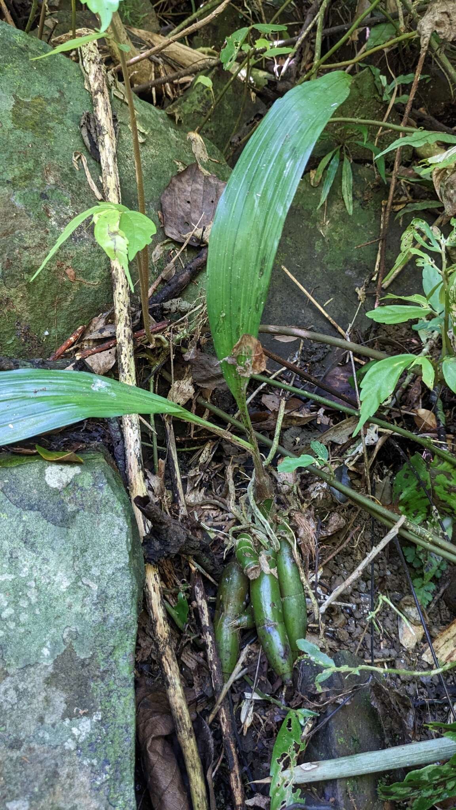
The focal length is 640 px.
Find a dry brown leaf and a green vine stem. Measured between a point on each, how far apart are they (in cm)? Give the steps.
Dry brown leaf: pixel (190, 203), depth ≈ 78.2 cm
Green vine stem: pixel (140, 184), depth ≈ 54.6 cm
Offset in the image plane ≈ 6.4 cm
Depth offset = 78.2 − 54.6 = 23.6 cm
Straight-line distance = √(offset in the image plane² + depth offset²) = √(6.4² + 23.6²) = 24.5 cm
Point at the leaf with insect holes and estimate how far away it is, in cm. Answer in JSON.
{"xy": [261, 212], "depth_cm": 53.2}
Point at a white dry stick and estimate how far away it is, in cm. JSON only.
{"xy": [363, 564], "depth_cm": 59.1}
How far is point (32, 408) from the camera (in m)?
0.544
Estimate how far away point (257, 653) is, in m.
0.588
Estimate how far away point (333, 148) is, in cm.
88.1
